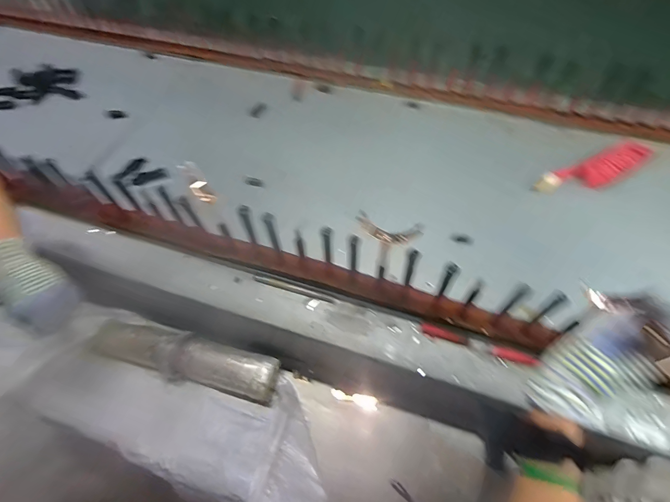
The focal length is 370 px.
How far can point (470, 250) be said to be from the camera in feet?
3.822

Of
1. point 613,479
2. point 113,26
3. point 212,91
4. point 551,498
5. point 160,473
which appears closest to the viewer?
point 551,498

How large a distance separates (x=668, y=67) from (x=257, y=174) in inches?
43.25

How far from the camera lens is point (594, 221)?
3.045 ft

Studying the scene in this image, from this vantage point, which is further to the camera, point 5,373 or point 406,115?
point 406,115

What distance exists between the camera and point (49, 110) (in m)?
1.078

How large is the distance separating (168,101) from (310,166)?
0.433 meters

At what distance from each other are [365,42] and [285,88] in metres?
0.273

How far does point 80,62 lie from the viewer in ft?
3.778

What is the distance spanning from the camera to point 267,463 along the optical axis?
0.594 meters

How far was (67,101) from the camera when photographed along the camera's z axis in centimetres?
109.4

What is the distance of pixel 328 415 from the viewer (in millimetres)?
786

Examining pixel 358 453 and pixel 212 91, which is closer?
pixel 358 453

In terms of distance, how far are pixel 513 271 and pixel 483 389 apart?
1.834 feet

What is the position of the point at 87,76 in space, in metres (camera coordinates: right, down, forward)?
(-0.763, -0.539, 1.129)

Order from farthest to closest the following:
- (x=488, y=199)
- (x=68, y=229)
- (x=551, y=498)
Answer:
(x=488, y=199)
(x=68, y=229)
(x=551, y=498)

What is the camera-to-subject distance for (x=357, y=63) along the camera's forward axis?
3.589 ft

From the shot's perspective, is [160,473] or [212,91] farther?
[212,91]

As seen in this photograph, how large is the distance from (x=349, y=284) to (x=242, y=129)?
596mm

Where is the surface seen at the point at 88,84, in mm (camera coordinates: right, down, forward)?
(-749, -508, 1114)

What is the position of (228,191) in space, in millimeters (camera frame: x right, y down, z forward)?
(-312, -174, 1069)

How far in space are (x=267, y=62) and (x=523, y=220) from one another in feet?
2.942

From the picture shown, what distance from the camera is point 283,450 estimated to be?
65.7cm
